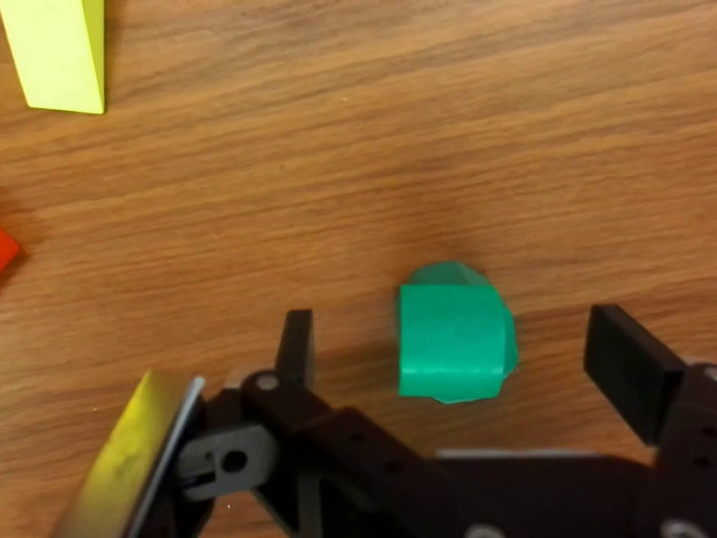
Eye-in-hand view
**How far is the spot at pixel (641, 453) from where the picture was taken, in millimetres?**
221 millimetres

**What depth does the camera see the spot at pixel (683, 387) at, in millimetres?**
114 millimetres

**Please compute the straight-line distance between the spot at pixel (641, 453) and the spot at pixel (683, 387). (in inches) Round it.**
5 inches

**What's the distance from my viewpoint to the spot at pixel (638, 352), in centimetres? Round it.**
14 centimetres

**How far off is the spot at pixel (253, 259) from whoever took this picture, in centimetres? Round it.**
21 centimetres

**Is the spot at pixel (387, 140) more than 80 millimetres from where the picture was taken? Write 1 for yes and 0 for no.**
1

